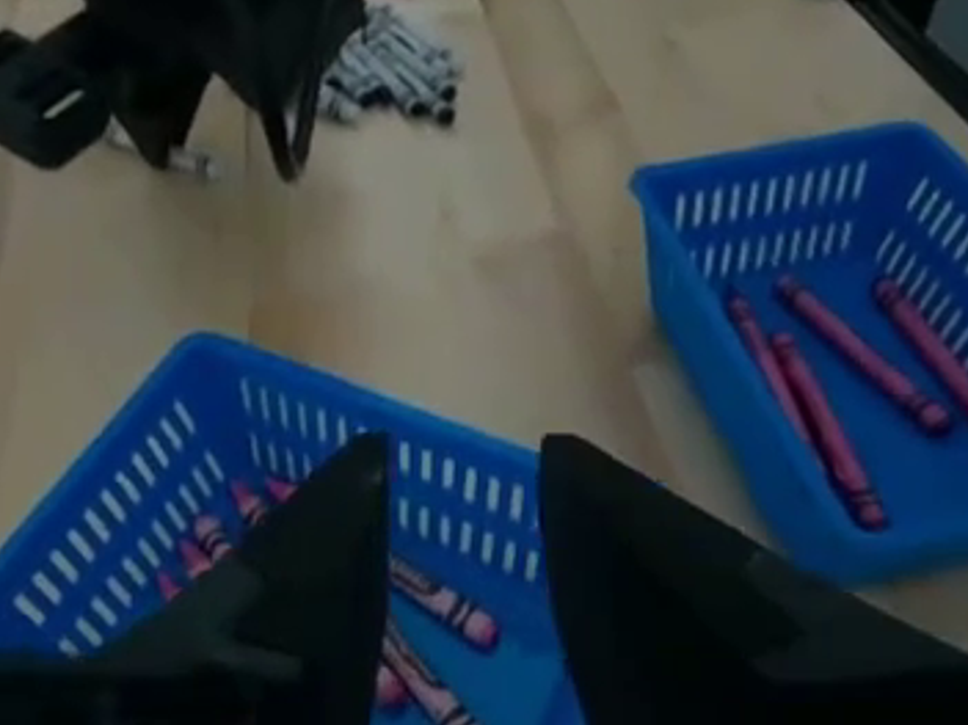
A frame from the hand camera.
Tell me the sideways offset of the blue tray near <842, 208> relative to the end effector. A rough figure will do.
16cm to the right
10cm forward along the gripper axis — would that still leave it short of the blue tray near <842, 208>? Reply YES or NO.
YES
